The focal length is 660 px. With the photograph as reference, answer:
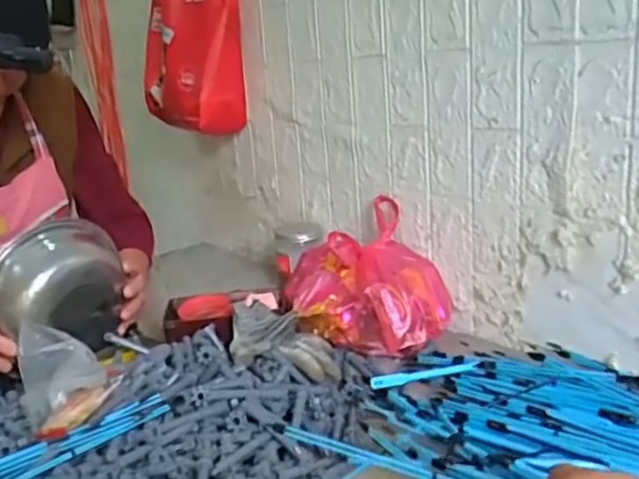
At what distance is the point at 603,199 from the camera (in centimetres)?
75.0

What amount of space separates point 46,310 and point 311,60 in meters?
0.569

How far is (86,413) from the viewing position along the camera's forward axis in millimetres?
713

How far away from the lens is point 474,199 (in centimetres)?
89.6

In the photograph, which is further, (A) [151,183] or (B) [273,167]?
(A) [151,183]

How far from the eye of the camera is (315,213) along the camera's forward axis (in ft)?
3.867

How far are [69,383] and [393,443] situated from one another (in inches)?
14.32

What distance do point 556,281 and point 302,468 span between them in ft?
1.303

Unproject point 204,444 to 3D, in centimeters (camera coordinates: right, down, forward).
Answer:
(-11.5, 20.4, 65.8)

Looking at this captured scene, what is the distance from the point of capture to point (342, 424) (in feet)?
2.441

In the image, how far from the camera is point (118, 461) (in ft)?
2.021

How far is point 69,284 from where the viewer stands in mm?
826

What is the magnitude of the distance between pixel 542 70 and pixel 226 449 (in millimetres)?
549

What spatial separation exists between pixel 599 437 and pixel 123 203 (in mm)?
881

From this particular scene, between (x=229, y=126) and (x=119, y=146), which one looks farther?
(x=119, y=146)

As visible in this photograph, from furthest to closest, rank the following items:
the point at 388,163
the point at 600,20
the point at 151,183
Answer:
the point at 151,183, the point at 388,163, the point at 600,20

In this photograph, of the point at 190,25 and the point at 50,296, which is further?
the point at 190,25

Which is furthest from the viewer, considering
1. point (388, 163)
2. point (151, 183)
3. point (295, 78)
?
point (151, 183)

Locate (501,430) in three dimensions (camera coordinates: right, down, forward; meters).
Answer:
(0.180, 0.189, 0.653)

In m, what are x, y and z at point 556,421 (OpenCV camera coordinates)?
(0.235, 0.181, 0.656)

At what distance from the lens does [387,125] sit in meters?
0.988

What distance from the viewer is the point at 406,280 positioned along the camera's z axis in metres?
0.911

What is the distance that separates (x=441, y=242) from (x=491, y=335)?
5.87 inches
